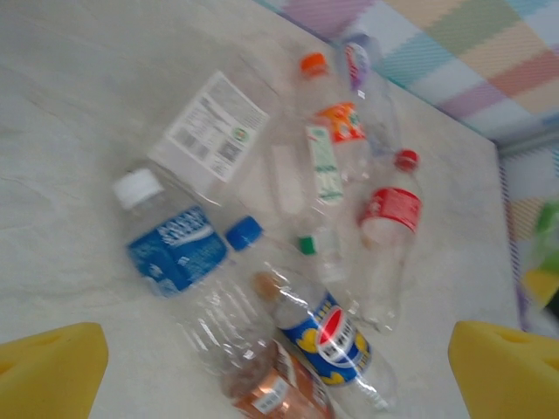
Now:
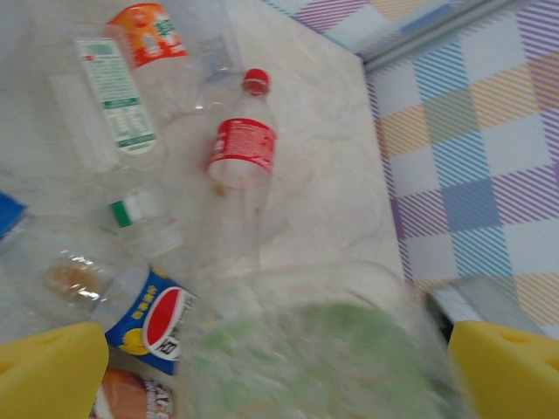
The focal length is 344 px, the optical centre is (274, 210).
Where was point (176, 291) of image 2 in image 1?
[340, 311]
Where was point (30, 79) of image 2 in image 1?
[262, 146]
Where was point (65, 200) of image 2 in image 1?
[269, 229]
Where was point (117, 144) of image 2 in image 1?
[319, 195]
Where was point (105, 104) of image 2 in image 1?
[317, 168]
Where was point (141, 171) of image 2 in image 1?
[328, 217]
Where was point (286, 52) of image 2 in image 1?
[427, 136]
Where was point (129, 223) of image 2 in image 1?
[313, 253]
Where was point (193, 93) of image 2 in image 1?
[363, 165]
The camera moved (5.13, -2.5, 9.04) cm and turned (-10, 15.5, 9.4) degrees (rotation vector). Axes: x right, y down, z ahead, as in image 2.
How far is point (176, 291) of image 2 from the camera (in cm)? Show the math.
In image 1: (340, 311)
Lens distortion: small
Corrected for the turn = (340, 311) rotated by (10, -15.5, -9.4) degrees = (256, 243)
Disparity in x = 256 − 176 = 80 px
Pixels from centre = 256 − 274 = -18 px
Depth = (focal length × move right − pixels from centre × move ahead) / disparity = (344 × 5.13 − (-18) × 9.04) / 80 = (1764.72 − (-162.72)) / 80 = 1927.44 / 80 = 24.1 cm
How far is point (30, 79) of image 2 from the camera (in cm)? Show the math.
In image 1: (262, 146)
Lens distortion: small
Corrected for the turn = (262, 146) rotated by (10, -15.5, -9.4) degrees = (146, 87)
Disparity in x = 146 − 30 = 116 px
Pixels from centre = 146 − 274 = -128 px
Depth = (focal length × move right − pixels from centre × move ahead) / disparity = (344 × 5.13 − (-128) × 9.04) / 116 = (1764.72 − (-1157.12)) / 116 = 2921.84 / 116 = 25.2 cm
